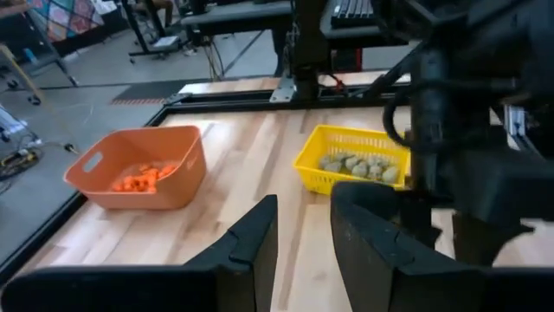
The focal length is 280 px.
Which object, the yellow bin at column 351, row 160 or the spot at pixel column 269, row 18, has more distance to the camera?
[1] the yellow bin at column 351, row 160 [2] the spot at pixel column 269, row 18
[2] the spot at pixel column 269, row 18
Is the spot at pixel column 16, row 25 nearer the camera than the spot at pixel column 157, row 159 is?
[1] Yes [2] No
[2] No
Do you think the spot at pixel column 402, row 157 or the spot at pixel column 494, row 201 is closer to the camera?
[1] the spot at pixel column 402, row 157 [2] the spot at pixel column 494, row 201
[2] the spot at pixel column 494, row 201
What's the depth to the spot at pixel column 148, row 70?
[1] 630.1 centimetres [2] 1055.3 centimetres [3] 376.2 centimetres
[3] 376.2 centimetres
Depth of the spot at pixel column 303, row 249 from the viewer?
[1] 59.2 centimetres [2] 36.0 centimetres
[2] 36.0 centimetres
